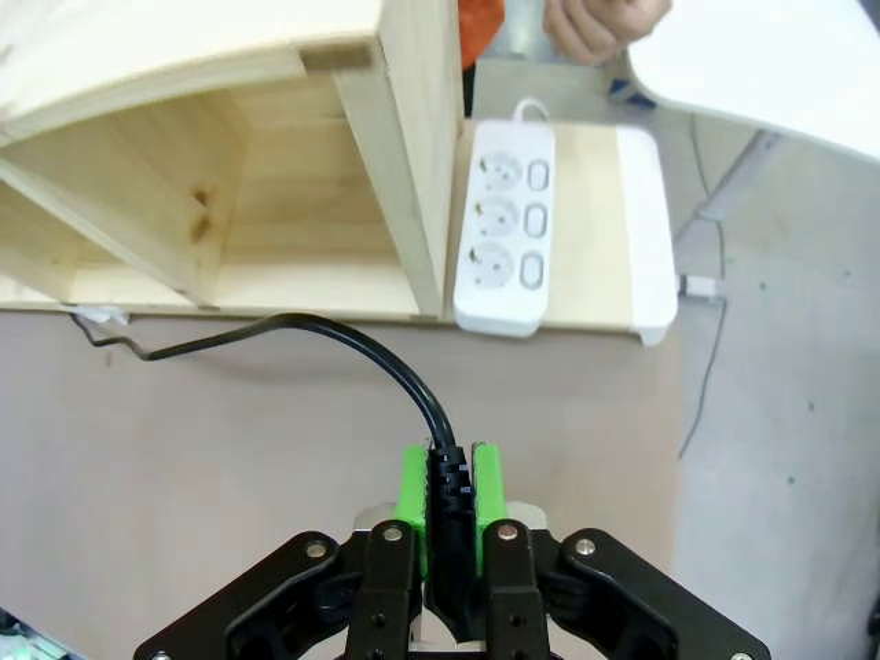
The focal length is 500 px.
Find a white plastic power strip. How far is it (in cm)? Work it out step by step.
Pixel: (502, 271)
Edge pixels: (465, 213), (551, 220)
Size in pixels = √((551 − 465)² + (220 − 213)²) = 86 px
Physical size ≈ 6.8 cm
Depth = focal length × physical size / size in pixels = 500 × 6.8 / 86 = 39.5 cm
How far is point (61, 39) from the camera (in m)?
0.14
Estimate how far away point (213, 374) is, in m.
0.45
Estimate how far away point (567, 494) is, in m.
0.41
